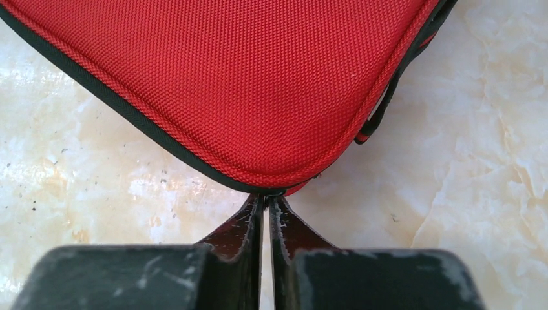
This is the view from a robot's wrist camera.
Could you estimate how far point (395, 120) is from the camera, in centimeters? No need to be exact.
~22 cm
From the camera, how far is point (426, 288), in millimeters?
~32 mm
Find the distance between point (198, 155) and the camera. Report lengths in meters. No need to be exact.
~0.11 m
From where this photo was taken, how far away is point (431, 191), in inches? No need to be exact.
~8 in
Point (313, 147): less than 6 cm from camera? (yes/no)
no
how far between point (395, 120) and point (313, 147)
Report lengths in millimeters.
~133 mm
